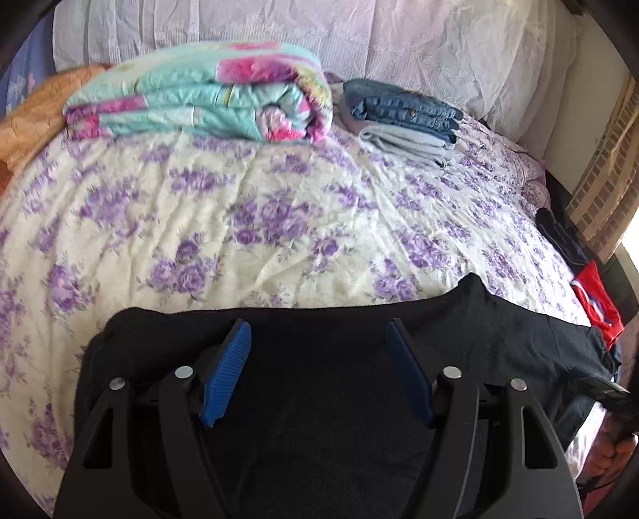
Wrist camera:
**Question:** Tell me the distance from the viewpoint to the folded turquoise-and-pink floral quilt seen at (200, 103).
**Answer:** 0.24m

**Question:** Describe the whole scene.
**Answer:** A black garment is spread out near the front of a bed covered in a cream sheet with purple flowers, with two dark gripper jaws with blue pads above it. Further back are a folded turquoise and pink blanket and a small stack of folded clothes. A red item and some dark fabric lie near the right edge.

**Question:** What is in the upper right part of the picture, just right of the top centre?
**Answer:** It is a small stack of folded clothes, with dark blue denim on top of a lighter grey piece.

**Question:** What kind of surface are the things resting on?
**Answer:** A bed with a floral sheet

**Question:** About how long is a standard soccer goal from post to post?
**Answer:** A full-size soccer goal is about 7.3 metres wide between the posts.

